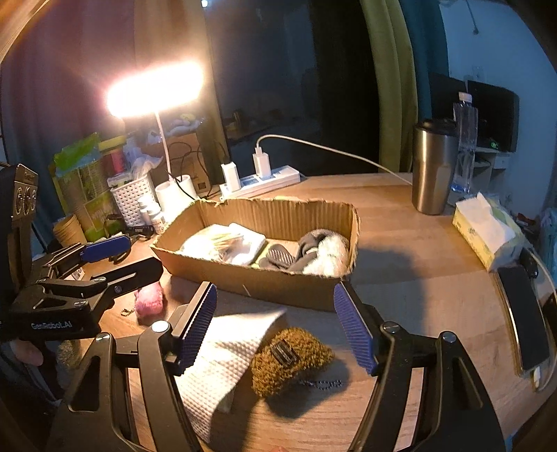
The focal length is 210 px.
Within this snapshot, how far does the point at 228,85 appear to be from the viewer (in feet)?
2.150

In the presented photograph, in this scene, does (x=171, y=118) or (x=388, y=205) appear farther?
(x=171, y=118)

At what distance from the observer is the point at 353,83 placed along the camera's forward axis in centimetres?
70.8

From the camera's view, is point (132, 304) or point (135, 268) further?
point (132, 304)

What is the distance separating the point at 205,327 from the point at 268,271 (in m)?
0.106

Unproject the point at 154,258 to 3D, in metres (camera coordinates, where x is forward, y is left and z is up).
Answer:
(0.131, 0.084, -0.022)

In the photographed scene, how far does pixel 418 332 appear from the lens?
16.7 cm

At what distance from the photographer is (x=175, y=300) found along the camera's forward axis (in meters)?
0.262

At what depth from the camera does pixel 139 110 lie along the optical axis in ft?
0.857

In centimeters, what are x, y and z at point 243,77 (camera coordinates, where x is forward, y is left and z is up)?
(65.5, 11.9, 56.3)

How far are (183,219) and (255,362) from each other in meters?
0.251

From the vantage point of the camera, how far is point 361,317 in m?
0.078

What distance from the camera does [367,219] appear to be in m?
0.346

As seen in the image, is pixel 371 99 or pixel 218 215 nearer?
pixel 218 215

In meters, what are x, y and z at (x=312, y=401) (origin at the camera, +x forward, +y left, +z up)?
(0.140, -0.033, -0.153)

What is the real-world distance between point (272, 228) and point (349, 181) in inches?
10.32

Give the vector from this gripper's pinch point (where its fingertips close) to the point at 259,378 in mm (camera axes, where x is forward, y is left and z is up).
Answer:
(18, 14, -90)

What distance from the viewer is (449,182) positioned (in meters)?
0.270

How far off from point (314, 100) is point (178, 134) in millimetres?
559

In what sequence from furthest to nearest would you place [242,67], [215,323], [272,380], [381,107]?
1. [381,107]
2. [242,67]
3. [215,323]
4. [272,380]

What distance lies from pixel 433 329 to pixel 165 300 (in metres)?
0.339

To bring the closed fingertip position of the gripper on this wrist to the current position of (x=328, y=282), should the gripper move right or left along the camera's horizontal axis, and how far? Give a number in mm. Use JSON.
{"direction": "right", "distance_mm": 46}

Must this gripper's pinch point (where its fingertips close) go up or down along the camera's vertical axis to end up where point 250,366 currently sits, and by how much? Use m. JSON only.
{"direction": "down", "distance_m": 0.094}

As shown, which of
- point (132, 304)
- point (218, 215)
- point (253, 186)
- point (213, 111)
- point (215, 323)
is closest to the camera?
point (215, 323)

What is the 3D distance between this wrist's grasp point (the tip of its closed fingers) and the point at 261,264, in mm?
164

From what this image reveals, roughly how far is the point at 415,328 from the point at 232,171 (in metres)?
0.425

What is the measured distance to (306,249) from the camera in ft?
0.855
